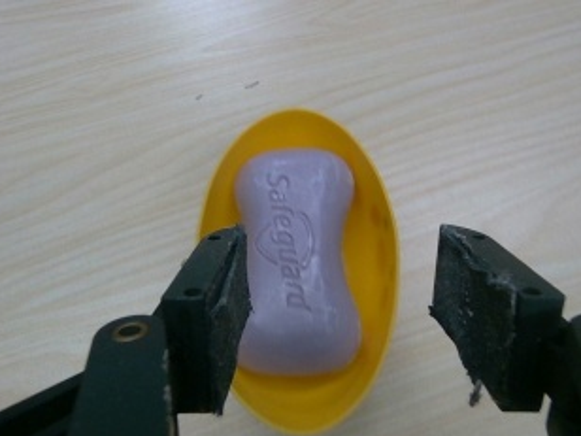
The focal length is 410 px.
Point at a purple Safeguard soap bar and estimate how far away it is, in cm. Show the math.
Position in the image: (293, 184)
Endpoints: (296, 149), (299, 374)
Apparent size = √((299 − 296)² + (374 − 149)²) = 225 px
Real size ≈ 8.5 cm
Distance from the camera = focal length × real size / apparent size = 410 × 8.5 / 225 = 15.5 cm
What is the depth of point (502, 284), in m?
0.08
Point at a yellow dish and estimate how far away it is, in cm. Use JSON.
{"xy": [302, 404], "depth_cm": 14.4}
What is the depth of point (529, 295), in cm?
7.1
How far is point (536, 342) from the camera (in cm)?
7.2
